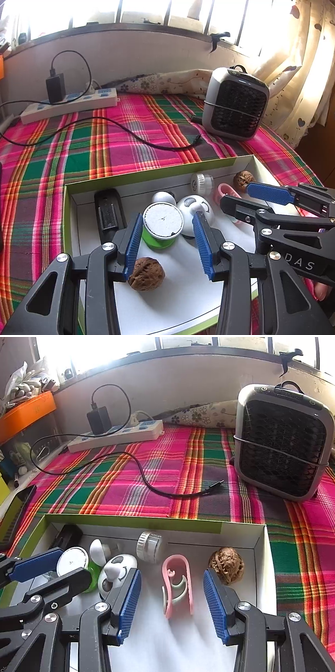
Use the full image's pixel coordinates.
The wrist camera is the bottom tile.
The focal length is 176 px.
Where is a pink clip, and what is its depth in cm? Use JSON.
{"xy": [176, 585], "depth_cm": 12.8}
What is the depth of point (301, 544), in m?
0.15
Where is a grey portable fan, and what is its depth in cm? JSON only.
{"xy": [283, 443], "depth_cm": 14.1}
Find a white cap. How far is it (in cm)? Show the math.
Location: (150, 545)
Edges: (146, 561), (153, 532)
Span in the image = √((153 − 146)² + (561 − 532)²) = 30 px
Real span ≈ 2.5 cm
Depth = focal length × real span ÷ span in the image = 176 × 2.5 ÷ 30 = 14.7 cm
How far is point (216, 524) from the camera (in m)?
0.14
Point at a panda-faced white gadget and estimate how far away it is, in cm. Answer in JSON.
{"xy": [115, 570], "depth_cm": 13.0}
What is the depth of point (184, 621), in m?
0.12
